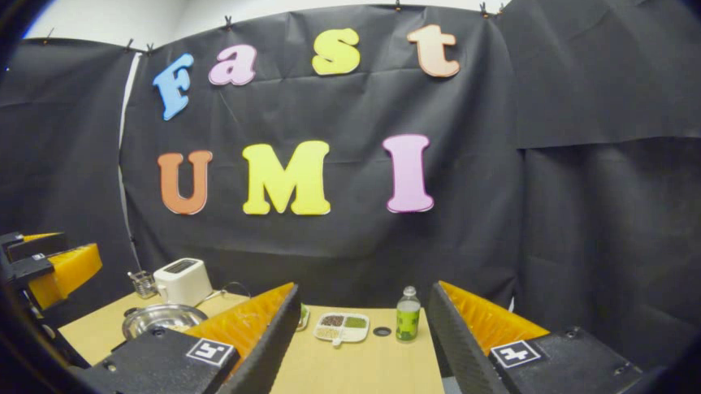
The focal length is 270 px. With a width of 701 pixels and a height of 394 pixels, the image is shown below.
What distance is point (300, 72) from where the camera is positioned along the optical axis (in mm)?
960

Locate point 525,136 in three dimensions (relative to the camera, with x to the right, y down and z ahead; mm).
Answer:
(623, -240, 761)

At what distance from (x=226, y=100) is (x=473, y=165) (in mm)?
1045

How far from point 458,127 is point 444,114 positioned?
0.071 m

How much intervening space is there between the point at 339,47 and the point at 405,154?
0.593 metres

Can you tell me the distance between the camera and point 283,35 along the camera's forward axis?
0.939m

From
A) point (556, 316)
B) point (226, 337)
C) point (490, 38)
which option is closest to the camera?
point (226, 337)

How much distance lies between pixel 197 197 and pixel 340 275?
2.296 feet

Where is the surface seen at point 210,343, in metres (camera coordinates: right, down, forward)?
(-0.055, 0.065, 0.077)

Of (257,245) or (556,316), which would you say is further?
(257,245)

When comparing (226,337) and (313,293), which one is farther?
(313,293)

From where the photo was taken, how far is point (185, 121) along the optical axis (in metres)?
0.979

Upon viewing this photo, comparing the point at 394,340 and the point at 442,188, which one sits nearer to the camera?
the point at 394,340

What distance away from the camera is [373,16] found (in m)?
0.894

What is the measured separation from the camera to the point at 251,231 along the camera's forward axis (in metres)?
1.000

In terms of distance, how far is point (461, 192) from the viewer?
89.9 cm

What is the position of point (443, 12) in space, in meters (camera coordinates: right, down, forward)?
(0.401, -0.928, 0.833)

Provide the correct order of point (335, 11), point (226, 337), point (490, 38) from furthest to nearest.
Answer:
point (335, 11) → point (490, 38) → point (226, 337)

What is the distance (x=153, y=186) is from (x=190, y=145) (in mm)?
322

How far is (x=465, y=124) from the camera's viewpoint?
867 mm

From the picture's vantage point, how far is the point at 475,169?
2.881 ft

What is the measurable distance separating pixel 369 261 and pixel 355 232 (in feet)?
0.457

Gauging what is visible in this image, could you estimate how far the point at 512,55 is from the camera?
73.7cm
